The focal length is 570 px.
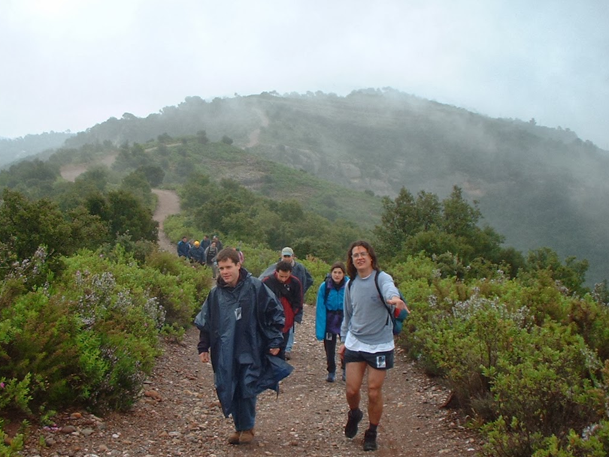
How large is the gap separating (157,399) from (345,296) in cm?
257

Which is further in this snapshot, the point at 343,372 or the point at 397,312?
the point at 343,372

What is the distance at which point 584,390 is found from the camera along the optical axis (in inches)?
160

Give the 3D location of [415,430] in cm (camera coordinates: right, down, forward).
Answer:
(108, 195, 561)

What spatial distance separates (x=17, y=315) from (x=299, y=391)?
3749 millimetres

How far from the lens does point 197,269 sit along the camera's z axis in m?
15.2

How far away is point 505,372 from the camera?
4.96 m

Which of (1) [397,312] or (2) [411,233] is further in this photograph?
(2) [411,233]

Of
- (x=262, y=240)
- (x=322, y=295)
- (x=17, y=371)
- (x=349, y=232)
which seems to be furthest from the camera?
(x=349, y=232)

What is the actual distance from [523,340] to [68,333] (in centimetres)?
413

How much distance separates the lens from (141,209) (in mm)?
25424

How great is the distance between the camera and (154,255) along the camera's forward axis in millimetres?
13124

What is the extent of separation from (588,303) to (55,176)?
59.4 m

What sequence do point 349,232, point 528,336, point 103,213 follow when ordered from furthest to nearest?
point 349,232 > point 103,213 > point 528,336

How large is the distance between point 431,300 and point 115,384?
15.8 ft

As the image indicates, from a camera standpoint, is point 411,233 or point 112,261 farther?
point 411,233

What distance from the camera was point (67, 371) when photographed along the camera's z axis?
4.98 m

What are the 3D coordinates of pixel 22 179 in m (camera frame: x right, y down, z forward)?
(-28.86, -5.04, 56.52)

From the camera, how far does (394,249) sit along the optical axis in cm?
2629

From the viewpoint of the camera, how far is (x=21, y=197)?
32.6ft

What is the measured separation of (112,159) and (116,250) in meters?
68.1

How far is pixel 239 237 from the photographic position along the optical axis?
34546 mm

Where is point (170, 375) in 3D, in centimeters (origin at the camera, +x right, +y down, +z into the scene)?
(-175, 193, 741)
